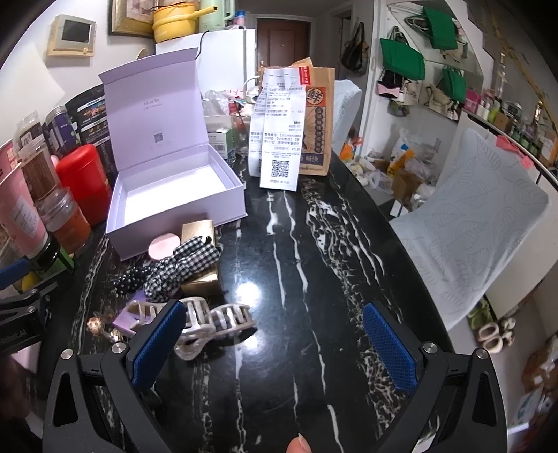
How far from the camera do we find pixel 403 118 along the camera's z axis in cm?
163.9

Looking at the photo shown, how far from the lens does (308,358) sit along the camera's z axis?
7.81 inches

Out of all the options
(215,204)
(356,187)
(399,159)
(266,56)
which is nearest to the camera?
(215,204)

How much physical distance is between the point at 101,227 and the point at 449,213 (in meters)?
1.003

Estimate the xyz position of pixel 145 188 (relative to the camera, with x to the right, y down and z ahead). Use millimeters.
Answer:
(-290, -111, 412)

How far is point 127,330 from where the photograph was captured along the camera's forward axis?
0.553 ft

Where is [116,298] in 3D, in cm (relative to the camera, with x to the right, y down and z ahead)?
(-22.2, 8.5, 23.2)

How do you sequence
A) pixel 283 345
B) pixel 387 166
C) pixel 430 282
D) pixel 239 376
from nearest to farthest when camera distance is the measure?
1. pixel 239 376
2. pixel 283 345
3. pixel 430 282
4. pixel 387 166

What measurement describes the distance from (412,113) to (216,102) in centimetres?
212.3

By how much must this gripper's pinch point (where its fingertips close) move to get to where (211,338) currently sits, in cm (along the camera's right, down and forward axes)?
(-6.7, 6.8, 7.0)

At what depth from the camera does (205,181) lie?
1.402 ft

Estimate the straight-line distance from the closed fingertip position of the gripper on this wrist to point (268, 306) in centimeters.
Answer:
12.1

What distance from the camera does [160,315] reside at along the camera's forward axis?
0.287ft

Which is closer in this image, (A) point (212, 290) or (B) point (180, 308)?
(B) point (180, 308)

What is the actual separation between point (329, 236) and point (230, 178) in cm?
19.6

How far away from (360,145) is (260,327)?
2.138 metres

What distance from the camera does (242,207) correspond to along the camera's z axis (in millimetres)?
339

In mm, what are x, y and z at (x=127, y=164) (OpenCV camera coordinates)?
(-327, -163, 372)

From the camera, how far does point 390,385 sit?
16.7 centimetres

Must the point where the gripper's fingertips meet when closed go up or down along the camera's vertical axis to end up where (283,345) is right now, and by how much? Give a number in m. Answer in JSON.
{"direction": "down", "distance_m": 0.078}

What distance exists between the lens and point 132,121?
34.1 cm

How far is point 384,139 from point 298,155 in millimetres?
2010

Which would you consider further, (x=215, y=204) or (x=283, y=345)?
(x=215, y=204)

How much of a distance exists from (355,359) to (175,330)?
19.1 centimetres

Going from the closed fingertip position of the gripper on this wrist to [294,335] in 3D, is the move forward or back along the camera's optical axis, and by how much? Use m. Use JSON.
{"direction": "forward", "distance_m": 0.088}

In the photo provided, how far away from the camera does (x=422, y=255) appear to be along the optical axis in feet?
2.072
